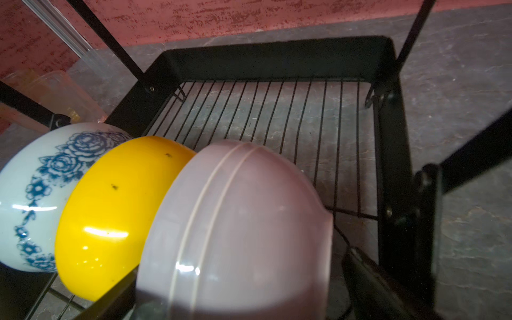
Q1. Which side of the gripper jaws is the yellow bowl located at (112, 204) on in the image, right or left?
A1. Left

Q2. Left or right: which lateral move takes the gripper away from the white bowl located at (41, 175)?
A2. Right

Q3. Does the gripper overshoot the white bowl located at (41, 175) with its fingertips when it advances 1.9 cm in its pointing direction? (Y/N)
A3. N

